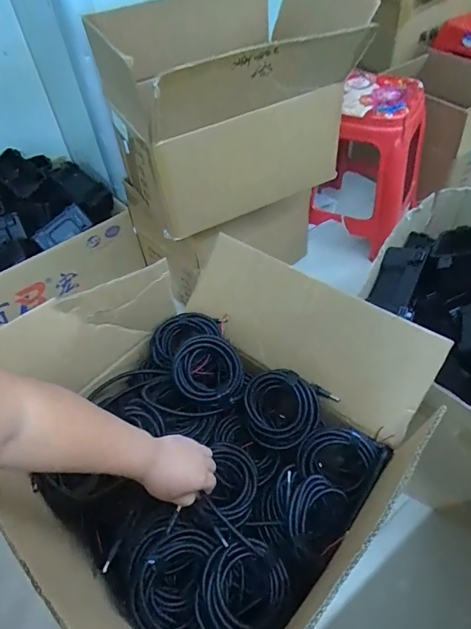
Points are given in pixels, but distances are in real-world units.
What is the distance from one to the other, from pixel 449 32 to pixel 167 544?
72.69 inches

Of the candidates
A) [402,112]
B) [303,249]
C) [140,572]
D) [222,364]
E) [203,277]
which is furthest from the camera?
[303,249]

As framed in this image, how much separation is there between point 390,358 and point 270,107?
1.886 feet

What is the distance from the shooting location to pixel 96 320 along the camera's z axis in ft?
2.353

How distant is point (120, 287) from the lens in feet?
2.282

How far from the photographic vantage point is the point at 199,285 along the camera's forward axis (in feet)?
2.716

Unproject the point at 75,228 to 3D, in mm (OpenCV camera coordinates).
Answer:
(-477, -257, 1293)

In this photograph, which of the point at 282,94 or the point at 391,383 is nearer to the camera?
the point at 391,383

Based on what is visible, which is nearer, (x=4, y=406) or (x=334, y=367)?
(x=4, y=406)

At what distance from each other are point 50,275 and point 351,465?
3.214ft

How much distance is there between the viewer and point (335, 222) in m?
1.419

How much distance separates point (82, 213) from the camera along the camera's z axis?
1.336m

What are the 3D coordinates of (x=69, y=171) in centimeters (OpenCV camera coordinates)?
(-53.6, -46.4, 140.6)

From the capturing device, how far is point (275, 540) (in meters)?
0.609

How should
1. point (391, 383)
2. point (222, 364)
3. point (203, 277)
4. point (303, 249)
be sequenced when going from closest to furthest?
point (391, 383)
point (222, 364)
point (203, 277)
point (303, 249)

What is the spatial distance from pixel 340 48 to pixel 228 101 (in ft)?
0.743

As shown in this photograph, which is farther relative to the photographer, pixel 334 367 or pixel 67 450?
pixel 334 367

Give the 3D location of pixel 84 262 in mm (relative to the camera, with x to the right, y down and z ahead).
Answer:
(-458, -156, 1321)

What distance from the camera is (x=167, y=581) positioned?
0.602 meters

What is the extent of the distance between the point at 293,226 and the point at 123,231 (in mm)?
523

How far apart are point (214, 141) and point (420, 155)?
801mm

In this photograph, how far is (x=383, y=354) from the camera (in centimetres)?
64.4

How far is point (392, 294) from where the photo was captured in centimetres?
78.3
